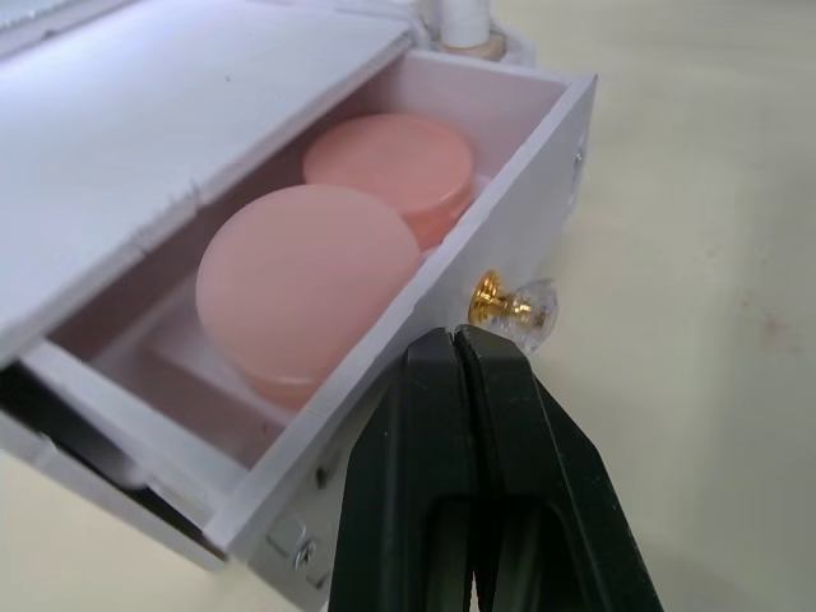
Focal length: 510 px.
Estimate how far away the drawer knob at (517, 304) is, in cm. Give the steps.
Physical size ≈ 1.9 cm
Edges: (478, 283), (554, 325)
Apparent size = sqrt((554 - 478)^2 + (325 - 283)^2) = 87 px
Depth = focal length * physical size / apparent size = 510 * 1.9 / 87 = 11.1 cm
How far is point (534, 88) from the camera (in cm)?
14.5
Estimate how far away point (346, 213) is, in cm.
11.3
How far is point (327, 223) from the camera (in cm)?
11.2
